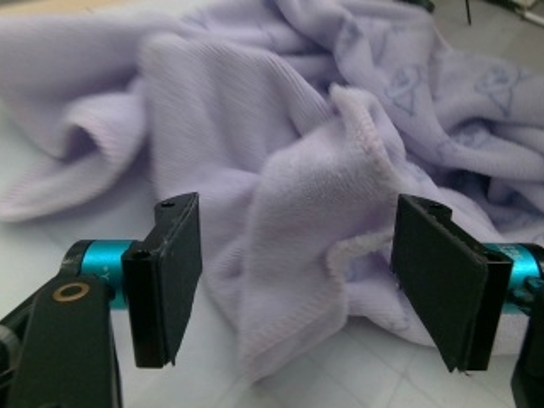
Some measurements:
The picture puts the point at (383, 391) at a depth of 141 millimetres.
Relative to the camera, the point at (201, 381) sits at a depth of 130 millimetres.
Measured from the camera, the farther of the point at (498, 46) and the point at (226, 327) is the point at (498, 46).
The point at (11, 208) has a depth from the camera of 154 millimetres.
Comparing the point at (51, 211) with the point at (187, 385), the object at greater depth is the point at (51, 211).
The Euclidean distance from the point at (498, 46) to the point at (187, 385) measures 2571 millimetres.
